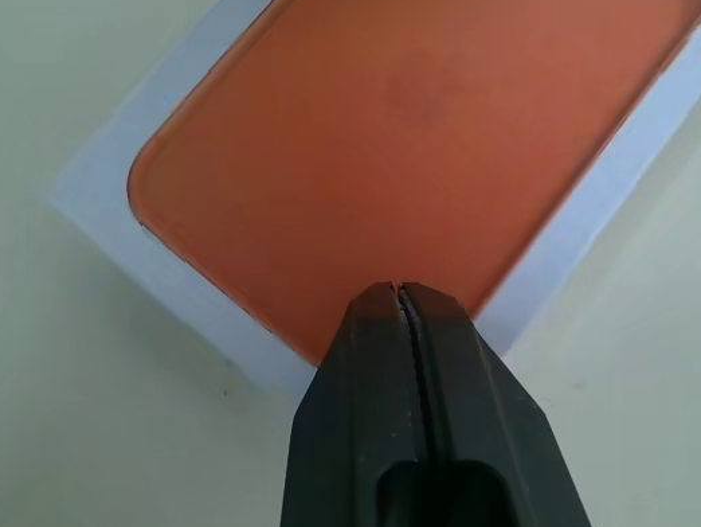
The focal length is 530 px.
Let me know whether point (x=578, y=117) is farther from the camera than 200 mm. no
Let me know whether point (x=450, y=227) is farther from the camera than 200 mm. no
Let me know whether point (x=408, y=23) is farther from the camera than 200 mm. no
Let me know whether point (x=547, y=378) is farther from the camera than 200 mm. no
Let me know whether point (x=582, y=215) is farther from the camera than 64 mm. yes
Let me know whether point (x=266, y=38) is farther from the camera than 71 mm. yes
